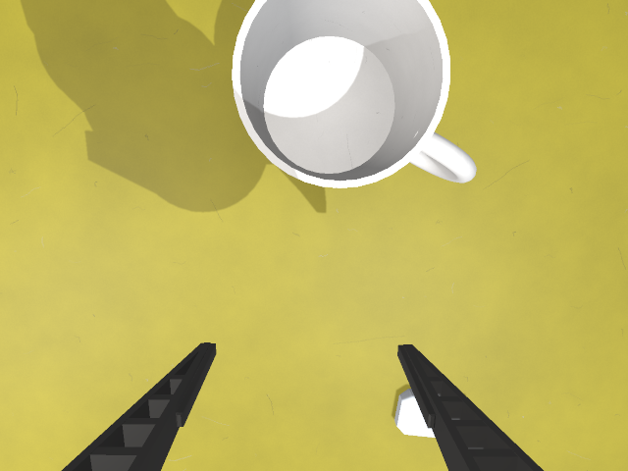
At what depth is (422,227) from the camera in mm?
246

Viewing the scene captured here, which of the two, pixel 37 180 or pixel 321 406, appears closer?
pixel 37 180

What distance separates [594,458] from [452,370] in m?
0.13

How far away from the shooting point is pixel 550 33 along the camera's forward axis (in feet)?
0.74

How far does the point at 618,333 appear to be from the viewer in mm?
263

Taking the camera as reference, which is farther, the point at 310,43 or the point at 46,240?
the point at 46,240

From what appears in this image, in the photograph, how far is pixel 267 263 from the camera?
249 mm

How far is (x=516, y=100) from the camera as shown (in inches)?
9.12

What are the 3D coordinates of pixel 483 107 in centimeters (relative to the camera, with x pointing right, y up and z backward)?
(10.3, 7.8, -23.2)

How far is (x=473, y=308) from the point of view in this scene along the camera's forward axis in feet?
0.84

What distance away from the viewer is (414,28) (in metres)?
0.16

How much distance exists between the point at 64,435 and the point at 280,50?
297 mm

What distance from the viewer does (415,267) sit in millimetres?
251

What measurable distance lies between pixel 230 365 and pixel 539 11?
0.29 metres

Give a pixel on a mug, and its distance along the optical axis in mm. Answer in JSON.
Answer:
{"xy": [346, 89], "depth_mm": 225}

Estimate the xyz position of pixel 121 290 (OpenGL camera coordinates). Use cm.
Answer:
(-12.7, -3.7, -25.0)

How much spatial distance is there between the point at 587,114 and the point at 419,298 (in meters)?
0.15
